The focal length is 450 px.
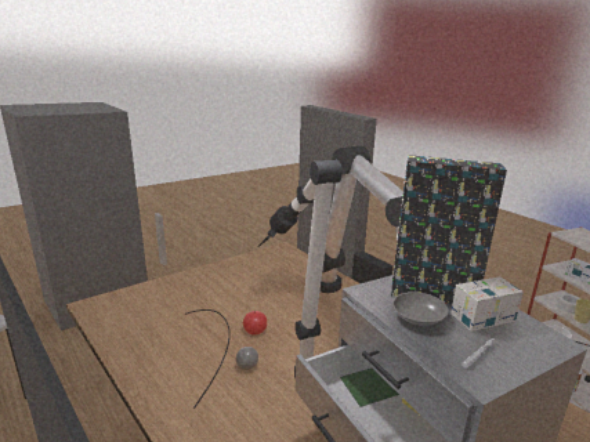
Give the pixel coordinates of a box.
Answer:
(487, 303)

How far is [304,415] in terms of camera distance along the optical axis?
1.157m

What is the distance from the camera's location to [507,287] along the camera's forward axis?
0.906 m

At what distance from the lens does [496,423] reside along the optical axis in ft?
2.432

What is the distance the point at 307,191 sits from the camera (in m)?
1.193

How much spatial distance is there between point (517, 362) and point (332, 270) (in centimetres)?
97.5

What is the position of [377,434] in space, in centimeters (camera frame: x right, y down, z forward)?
(17.9, 45.7, 93.1)

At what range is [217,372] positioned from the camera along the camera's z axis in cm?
130.9

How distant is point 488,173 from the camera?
0.866 meters

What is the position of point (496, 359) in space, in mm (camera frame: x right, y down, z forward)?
(380, 261, 800)

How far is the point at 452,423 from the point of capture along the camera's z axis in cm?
75.1

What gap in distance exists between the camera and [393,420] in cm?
96.5

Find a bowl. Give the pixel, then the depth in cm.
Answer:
[420,308], 95.6 cm

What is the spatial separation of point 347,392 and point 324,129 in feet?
6.661

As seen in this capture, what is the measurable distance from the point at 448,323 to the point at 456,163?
33.5 centimetres

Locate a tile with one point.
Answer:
(368,387)
